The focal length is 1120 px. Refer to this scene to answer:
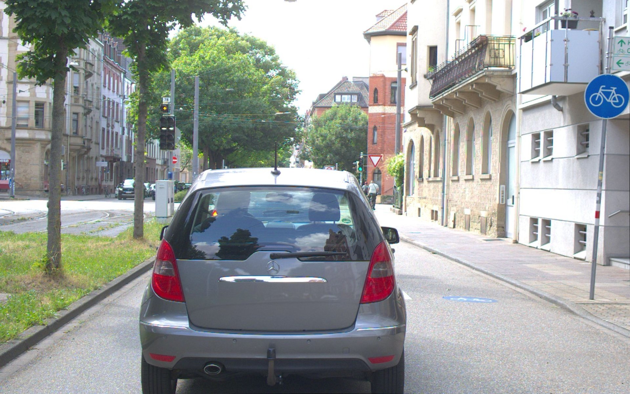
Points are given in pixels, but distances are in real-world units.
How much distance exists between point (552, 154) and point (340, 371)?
20585 millimetres

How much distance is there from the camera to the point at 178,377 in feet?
24.2

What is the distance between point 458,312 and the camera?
13642 mm

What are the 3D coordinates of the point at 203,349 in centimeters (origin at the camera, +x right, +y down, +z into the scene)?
(-68, 96, 696)

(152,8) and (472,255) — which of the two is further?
(472,255)

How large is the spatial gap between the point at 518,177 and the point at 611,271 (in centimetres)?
1176

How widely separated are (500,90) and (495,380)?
24069 mm

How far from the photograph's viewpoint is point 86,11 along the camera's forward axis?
1467 centimetres

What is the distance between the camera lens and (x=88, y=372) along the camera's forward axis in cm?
885

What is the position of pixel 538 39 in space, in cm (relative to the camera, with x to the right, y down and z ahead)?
(489, -330, 2436)

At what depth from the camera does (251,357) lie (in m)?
6.97

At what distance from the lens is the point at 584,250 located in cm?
2371

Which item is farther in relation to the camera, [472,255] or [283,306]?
[472,255]

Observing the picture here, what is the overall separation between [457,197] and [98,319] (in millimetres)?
30470

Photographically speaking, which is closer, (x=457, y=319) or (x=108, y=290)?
(x=457, y=319)

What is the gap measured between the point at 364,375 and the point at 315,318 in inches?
19.0

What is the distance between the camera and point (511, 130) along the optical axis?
3198 cm

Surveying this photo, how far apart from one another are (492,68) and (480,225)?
7.15 meters

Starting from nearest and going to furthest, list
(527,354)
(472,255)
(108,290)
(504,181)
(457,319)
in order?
(527,354)
(457,319)
(108,290)
(472,255)
(504,181)

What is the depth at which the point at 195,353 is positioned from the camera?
7.01 m

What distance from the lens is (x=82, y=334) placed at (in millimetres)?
10930

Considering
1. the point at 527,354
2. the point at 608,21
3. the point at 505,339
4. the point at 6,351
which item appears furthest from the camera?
the point at 608,21

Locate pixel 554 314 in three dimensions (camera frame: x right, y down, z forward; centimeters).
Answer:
(299, 149, 1395)
